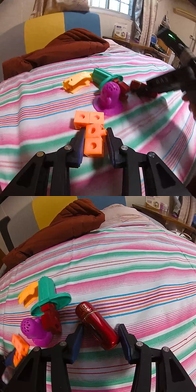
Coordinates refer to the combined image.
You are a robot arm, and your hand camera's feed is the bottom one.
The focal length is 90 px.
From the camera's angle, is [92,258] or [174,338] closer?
[174,338]

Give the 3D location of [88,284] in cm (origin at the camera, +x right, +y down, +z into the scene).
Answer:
(-1.7, -1.7, 16.3)

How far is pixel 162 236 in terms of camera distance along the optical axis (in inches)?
8.55

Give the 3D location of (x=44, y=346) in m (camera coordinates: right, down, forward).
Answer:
(-0.092, 0.085, 0.118)

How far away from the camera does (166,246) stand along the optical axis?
19.2cm

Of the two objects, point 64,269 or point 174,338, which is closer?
point 174,338

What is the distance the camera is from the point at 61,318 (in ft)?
0.459

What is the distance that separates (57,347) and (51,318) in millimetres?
58

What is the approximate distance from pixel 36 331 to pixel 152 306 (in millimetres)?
181

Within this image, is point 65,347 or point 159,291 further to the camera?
point 159,291

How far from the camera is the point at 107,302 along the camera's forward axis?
0.467ft

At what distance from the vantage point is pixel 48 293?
0.128 m

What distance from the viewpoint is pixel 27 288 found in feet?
0.494

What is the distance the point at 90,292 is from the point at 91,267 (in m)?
0.056

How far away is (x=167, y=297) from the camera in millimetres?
129

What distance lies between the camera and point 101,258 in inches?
7.40

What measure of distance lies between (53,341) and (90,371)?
0.075 meters

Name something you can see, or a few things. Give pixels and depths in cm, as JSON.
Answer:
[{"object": "glossy red metal tube", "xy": [98, 325], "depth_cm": 10.5}, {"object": "dark red block", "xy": [51, 318], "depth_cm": 11.3}]
